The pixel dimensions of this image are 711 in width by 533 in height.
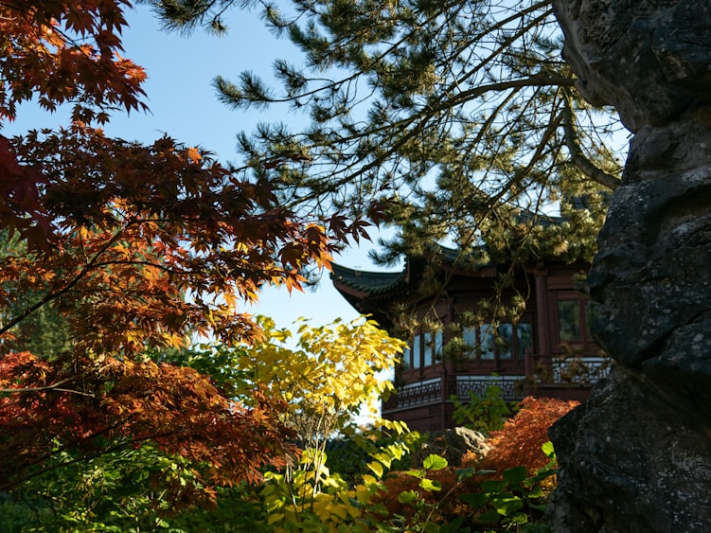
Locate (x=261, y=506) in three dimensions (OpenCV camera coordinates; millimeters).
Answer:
(-792, 2021, 5744)

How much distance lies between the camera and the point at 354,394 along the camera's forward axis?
19.0 feet

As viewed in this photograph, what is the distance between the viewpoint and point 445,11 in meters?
5.94

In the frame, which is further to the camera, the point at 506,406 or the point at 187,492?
the point at 506,406

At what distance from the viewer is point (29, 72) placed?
400 cm

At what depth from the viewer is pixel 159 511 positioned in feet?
16.7

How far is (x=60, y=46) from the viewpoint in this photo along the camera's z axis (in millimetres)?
4176

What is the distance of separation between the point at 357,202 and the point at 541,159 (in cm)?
211

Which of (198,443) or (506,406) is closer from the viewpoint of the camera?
(198,443)

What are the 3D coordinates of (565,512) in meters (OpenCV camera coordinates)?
(0.91, 1.07, 3.04)

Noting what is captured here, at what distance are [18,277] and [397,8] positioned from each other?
376cm

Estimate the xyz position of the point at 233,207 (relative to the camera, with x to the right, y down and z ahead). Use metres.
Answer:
(-0.57, -0.27, 3.16)

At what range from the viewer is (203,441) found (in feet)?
13.9

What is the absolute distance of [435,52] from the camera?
583 centimetres

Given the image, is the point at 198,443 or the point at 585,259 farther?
the point at 585,259

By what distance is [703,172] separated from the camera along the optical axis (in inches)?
114

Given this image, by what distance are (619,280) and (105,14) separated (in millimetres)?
2725

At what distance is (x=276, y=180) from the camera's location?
6.25m

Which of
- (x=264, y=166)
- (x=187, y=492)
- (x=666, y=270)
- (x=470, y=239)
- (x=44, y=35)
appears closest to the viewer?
(x=666, y=270)

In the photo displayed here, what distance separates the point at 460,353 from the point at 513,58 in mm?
2916

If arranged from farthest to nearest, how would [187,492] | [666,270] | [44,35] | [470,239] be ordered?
[470,239] > [187,492] > [44,35] > [666,270]

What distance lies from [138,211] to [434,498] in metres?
3.33

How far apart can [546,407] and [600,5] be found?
143 inches
